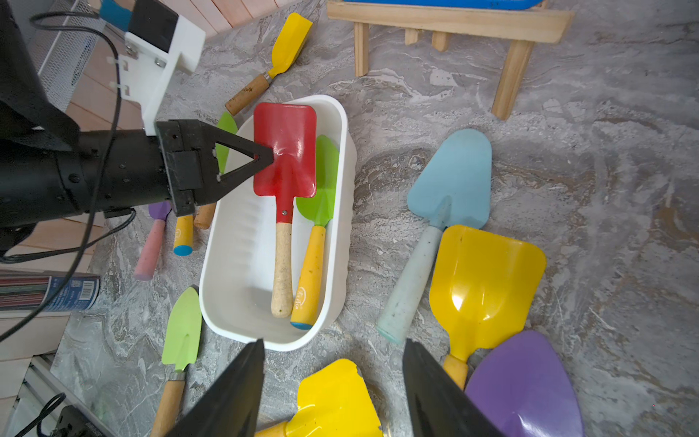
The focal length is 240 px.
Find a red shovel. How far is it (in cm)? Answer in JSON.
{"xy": [285, 123], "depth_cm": 24.7}
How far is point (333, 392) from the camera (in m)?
0.233
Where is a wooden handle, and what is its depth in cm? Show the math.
Location: (258, 85)
Edge pixels: (229, 111), (266, 79)
Span in the image = sqrt((266 - 229)^2 + (111 - 79)^2) = 49 px
Physical span: about 8.0 cm
Distance from the camera = focal length * physical span / span in the image = 240 * 8.0 / 49 = 39.2 cm
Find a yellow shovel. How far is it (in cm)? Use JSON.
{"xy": [489, 267], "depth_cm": 20.4}
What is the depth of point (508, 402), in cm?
18.2
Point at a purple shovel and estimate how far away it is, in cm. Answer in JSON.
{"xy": [518, 389], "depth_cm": 18.0}
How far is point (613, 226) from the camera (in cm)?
18.9
